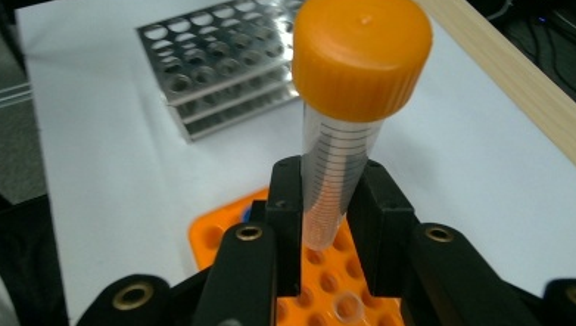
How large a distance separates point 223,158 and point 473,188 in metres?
0.258

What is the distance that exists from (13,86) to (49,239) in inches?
44.22

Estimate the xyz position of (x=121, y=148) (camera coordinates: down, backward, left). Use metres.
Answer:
(-0.016, -0.337, 0.174)

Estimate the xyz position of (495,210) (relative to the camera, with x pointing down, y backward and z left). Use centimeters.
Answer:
(4.7, -31.2, -20.5)

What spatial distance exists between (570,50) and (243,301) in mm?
1928

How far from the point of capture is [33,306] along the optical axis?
371mm

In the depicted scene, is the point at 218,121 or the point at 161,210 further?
the point at 218,121

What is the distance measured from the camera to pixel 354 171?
0.073 m

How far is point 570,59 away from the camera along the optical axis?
1.371m

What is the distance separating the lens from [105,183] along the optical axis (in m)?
0.319

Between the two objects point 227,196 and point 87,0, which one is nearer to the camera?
point 227,196

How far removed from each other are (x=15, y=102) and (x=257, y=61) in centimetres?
128.2

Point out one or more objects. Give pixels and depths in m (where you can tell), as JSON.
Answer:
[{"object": "orange rack", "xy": [305, 276]}, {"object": "orange cap", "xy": [349, 105], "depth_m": 0.046}]

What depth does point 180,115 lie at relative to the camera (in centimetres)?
30.1

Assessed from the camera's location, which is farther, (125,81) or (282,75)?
(125,81)

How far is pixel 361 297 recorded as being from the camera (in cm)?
23.2

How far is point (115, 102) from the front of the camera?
362mm

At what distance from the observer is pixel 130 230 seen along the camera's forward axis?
0.300 m
